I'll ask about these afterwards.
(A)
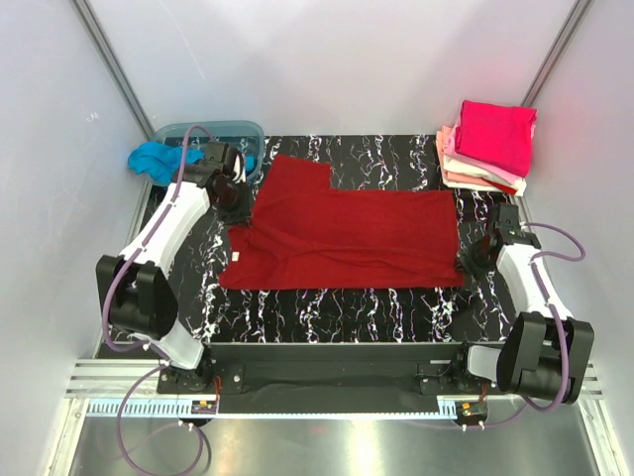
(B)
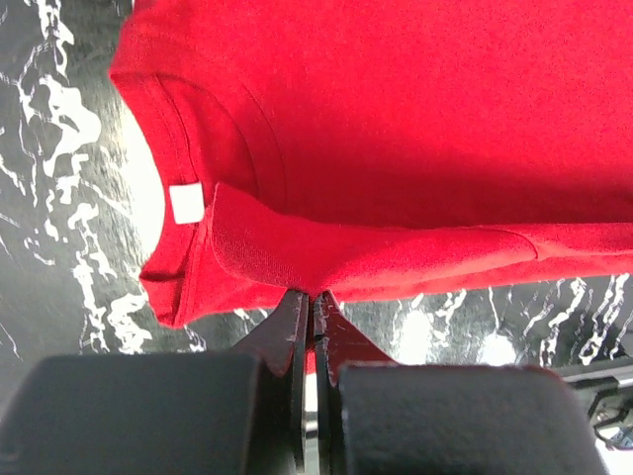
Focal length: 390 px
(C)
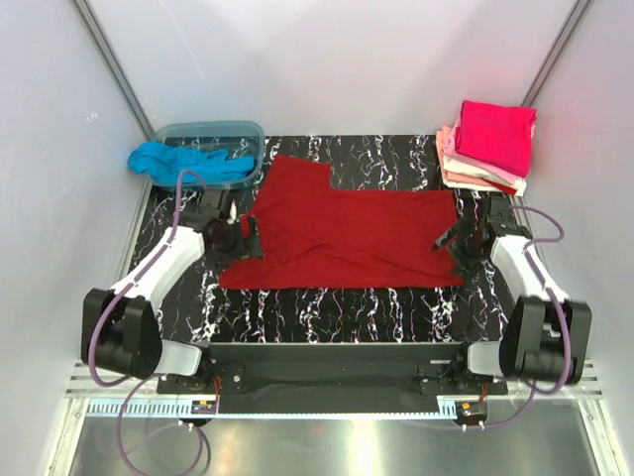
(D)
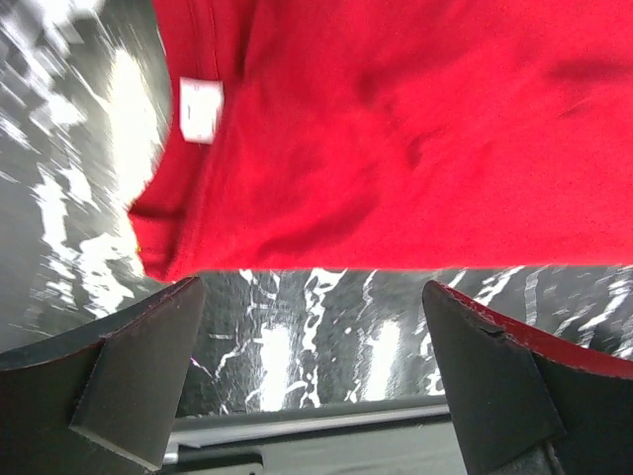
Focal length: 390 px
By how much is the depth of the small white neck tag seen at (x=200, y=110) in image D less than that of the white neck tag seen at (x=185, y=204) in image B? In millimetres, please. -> 57 mm.
